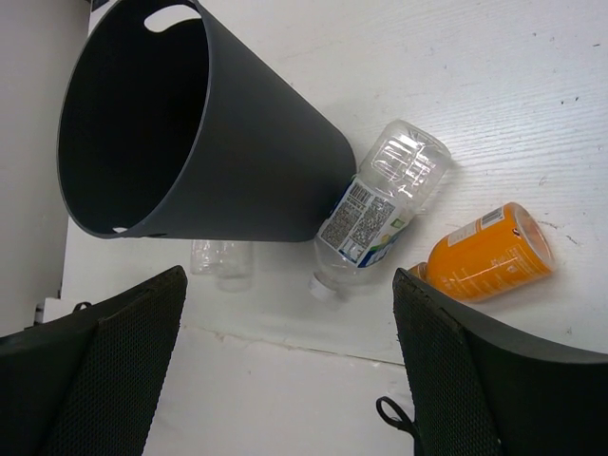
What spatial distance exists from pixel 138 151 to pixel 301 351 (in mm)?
288

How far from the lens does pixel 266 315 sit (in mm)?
485

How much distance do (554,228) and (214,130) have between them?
0.296m

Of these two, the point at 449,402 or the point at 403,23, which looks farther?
the point at 403,23

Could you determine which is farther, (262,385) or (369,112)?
(262,385)

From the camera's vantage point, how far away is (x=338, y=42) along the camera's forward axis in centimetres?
46.4

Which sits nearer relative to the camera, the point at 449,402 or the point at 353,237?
the point at 449,402

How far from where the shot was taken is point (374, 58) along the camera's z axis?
1.426 feet

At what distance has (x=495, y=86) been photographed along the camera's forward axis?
360mm

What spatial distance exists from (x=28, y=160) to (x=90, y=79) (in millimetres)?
628

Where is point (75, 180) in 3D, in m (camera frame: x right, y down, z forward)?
(-0.199, -0.047, 0.320)

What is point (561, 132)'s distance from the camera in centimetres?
32.6

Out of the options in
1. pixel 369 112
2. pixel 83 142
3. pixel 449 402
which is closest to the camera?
pixel 449 402

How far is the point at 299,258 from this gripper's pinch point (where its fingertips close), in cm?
31.5

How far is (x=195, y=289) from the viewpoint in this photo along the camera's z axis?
0.558m

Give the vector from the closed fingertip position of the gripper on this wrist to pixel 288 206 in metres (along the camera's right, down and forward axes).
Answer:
(-0.008, -0.041, 0.193)

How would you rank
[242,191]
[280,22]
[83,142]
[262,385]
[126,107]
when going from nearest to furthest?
[242,191]
[83,142]
[126,107]
[262,385]
[280,22]

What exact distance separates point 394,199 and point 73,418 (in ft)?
1.009

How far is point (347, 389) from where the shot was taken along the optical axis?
0.409m

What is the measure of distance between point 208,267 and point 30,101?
0.628 metres

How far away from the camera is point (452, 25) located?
388 millimetres

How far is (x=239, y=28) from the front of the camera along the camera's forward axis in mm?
565

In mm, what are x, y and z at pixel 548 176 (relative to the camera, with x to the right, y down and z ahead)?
(218, -51, 329)

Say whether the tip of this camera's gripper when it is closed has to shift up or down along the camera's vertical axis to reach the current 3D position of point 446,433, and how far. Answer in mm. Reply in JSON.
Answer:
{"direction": "down", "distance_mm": 33}

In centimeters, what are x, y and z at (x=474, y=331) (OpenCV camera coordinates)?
(3.8, 2.2, 8.3)

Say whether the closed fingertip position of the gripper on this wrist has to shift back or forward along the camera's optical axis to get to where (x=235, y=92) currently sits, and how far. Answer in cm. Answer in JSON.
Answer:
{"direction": "forward", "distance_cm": 8.9}

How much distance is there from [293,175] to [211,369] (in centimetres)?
33.8
